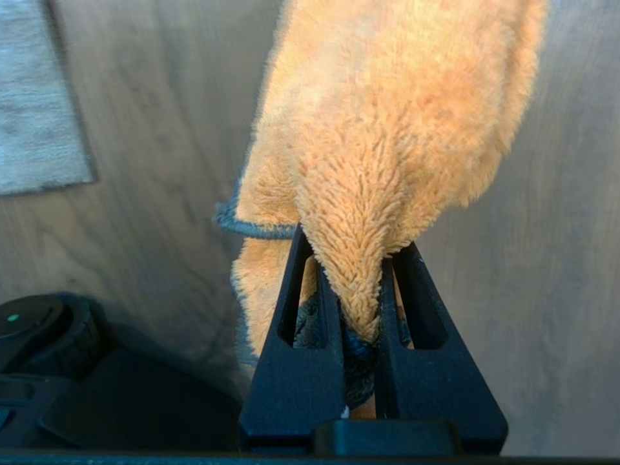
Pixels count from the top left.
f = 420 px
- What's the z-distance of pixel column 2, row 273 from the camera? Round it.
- ~0.50 m
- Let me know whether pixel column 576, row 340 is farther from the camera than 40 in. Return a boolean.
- False
